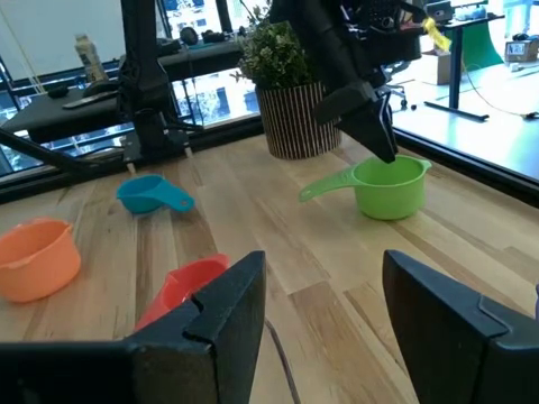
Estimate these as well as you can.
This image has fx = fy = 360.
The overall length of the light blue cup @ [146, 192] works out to ten centimetres.
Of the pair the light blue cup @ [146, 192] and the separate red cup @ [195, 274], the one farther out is the light blue cup.
